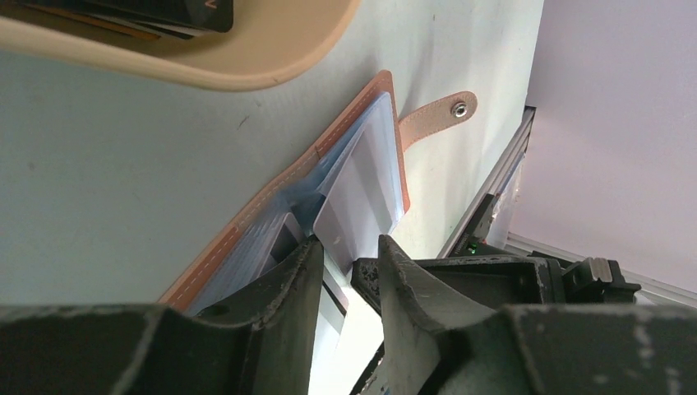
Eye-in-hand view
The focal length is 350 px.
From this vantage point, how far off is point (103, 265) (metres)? 0.090 m
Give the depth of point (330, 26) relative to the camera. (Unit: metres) 0.072 m
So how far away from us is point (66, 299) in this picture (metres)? 0.085 m
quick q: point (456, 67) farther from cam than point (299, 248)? Yes
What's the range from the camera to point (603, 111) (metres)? 0.516 m
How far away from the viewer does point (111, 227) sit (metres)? 0.089 m
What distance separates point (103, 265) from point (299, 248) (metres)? 0.057 m
